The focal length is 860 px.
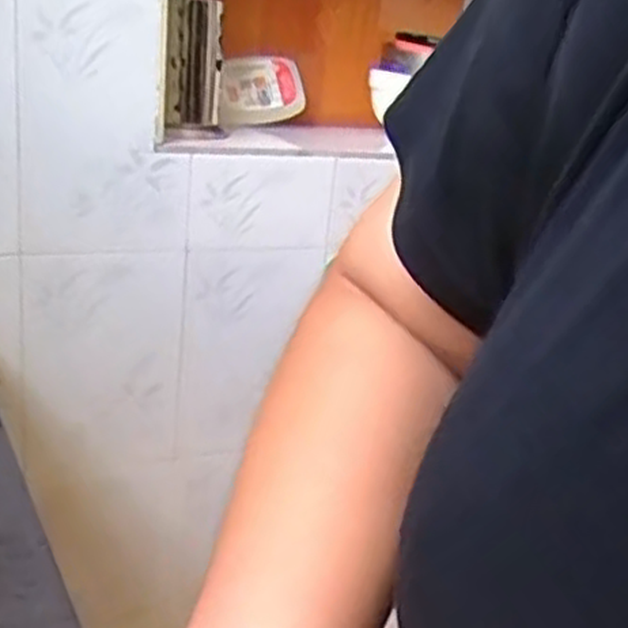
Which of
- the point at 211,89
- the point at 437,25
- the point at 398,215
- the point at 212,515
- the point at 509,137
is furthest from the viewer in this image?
the point at 437,25

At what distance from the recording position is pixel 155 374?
3.670 ft

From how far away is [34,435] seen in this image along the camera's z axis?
3.462ft

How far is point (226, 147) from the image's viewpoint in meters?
1.122

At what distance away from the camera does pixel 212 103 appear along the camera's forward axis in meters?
1.144

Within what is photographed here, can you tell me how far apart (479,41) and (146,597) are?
111.9 centimetres

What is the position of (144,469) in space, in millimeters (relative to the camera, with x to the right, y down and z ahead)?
(-232, 214, 1174)

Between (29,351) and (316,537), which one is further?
(29,351)

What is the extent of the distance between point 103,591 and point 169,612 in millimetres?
118

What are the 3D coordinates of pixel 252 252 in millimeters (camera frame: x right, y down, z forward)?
(-82, -81, 1144)

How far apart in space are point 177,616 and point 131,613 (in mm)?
80

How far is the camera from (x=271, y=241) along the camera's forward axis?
3.811 ft

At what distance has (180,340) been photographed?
112.6 cm

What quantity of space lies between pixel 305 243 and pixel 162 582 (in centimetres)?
53.7

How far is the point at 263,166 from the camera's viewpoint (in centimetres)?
112.7

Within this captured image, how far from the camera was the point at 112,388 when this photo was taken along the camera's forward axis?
109.2 centimetres

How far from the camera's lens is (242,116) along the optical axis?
3.956 feet

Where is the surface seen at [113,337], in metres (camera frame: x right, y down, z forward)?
(-0.253, 0.030, 1.087)

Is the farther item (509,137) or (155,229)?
(155,229)

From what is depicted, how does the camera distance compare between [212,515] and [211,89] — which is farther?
[212,515]

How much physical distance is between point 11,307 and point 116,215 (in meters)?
0.165

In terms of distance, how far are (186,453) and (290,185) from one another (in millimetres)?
400

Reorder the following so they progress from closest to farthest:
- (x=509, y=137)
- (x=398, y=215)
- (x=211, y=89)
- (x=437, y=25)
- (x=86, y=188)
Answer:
(x=509, y=137)
(x=398, y=215)
(x=86, y=188)
(x=211, y=89)
(x=437, y=25)
